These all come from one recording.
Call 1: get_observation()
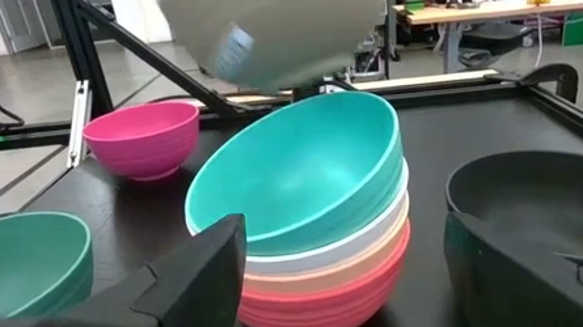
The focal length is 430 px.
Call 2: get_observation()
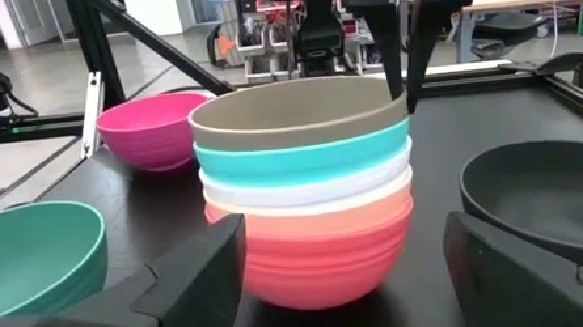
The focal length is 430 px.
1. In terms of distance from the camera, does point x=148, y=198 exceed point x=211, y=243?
yes
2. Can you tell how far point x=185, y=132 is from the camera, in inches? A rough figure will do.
21
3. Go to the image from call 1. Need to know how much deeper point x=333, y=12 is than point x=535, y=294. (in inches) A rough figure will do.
7
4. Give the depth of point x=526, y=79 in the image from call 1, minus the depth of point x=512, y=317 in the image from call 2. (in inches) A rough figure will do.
24
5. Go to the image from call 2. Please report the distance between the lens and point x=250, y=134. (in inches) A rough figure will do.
9
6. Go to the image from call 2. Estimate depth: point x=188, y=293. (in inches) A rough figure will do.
3
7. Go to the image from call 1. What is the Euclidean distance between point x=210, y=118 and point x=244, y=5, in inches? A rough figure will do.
20
